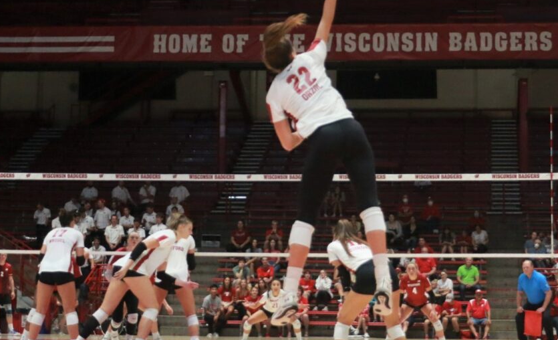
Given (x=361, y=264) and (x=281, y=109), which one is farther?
(x=361, y=264)

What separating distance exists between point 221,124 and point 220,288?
577 cm

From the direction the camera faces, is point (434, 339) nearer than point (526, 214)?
Yes

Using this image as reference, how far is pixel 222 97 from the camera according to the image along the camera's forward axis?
23511mm

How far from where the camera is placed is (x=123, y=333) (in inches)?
697

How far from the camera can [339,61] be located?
2180cm

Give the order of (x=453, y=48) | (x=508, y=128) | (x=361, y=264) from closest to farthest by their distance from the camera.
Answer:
(x=361, y=264) < (x=453, y=48) < (x=508, y=128)

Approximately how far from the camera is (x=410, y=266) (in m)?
14.3

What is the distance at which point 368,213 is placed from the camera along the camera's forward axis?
596 cm

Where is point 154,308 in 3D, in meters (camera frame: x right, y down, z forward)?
(-1.42, 1.57, 10.18)

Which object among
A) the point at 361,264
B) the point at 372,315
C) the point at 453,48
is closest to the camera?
the point at 361,264

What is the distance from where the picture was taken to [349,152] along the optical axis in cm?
582

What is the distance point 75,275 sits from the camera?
11106 mm

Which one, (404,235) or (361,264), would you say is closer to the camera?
(361,264)

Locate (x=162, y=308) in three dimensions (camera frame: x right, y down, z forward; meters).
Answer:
(-2.43, 2.88, 18.70)

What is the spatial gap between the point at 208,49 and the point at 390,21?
212 inches

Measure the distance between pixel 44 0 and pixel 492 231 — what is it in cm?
1426

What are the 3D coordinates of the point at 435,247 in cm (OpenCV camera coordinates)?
(356, 177, 2037)

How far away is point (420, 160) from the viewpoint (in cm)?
2499

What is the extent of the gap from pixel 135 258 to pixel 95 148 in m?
17.4

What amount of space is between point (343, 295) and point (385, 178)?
2.05m

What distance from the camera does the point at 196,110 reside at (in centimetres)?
2917

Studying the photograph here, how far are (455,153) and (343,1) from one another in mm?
5284
